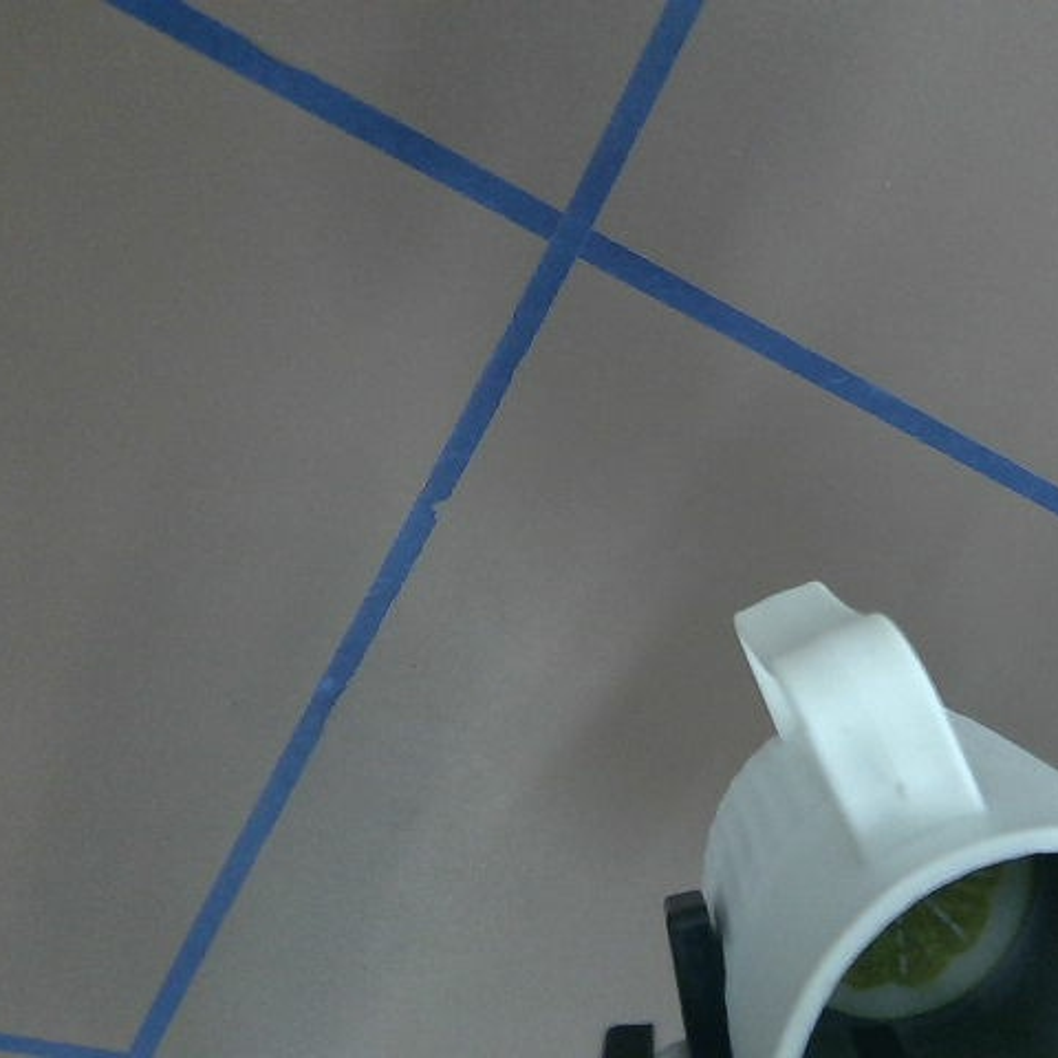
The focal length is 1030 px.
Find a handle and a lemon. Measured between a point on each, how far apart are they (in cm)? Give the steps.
Handle: at (845, 684), depth ≈ 15.7 cm
Lemon: at (937, 948), depth ≈ 21.1 cm
Difference across the image ≈ 6.8 cm
Depth difference = 21.1 - 15.7 = 5.4 cm
Straight-line distance = sqrt(difference across the image^2 + depth difference^2) = sqrt(6.8^2 + 5.4^2) = 8.7 cm
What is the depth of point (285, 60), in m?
0.283
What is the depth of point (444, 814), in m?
0.410
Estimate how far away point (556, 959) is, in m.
0.460
